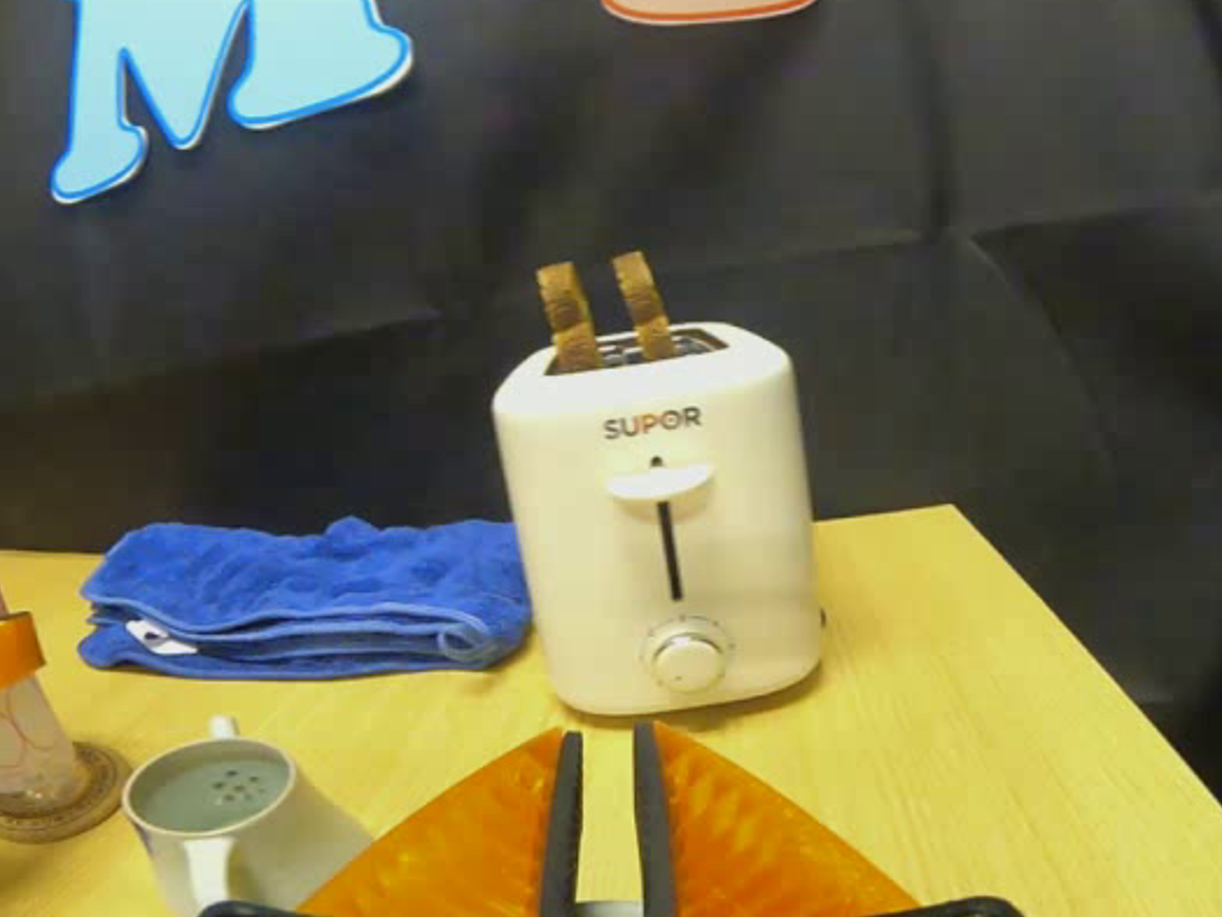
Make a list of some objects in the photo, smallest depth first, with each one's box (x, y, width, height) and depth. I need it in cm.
1. white toaster: [492, 324, 331, 392], 26.7 cm
2. blue towel: [79, 518, 450, 161], 38.6 cm

